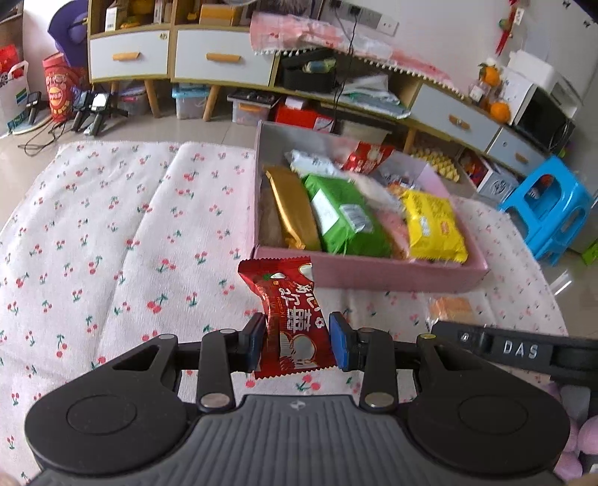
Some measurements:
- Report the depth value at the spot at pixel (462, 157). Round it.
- 1.31 m
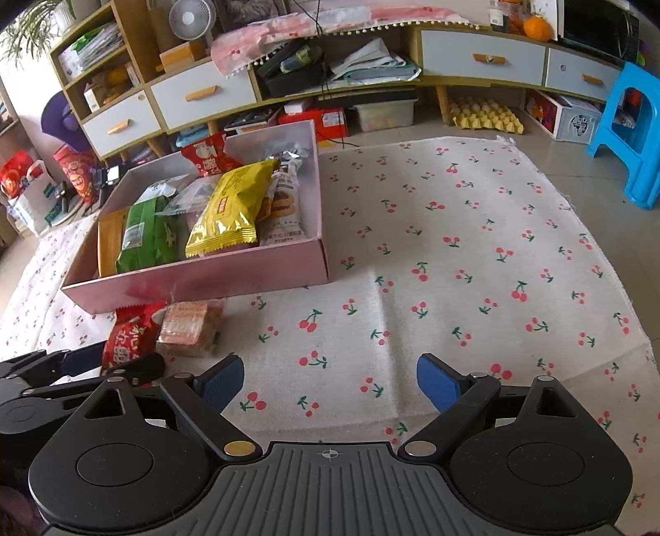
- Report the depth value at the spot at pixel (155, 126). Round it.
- 0.91 m
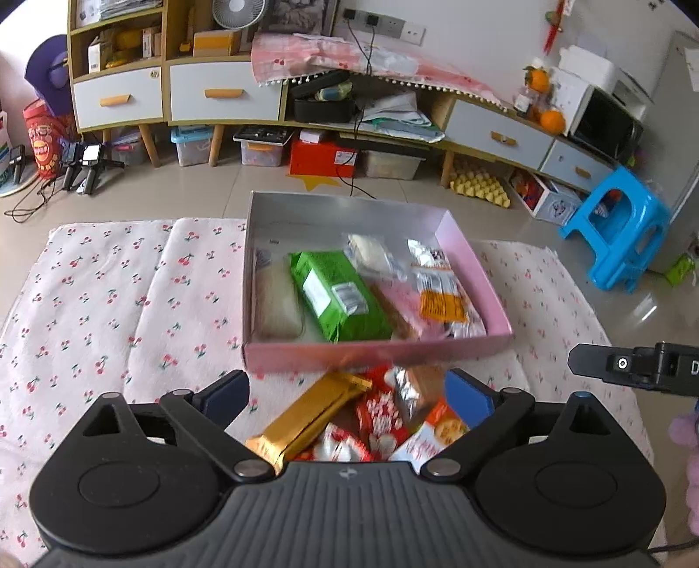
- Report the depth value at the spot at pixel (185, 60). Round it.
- 0.69 m
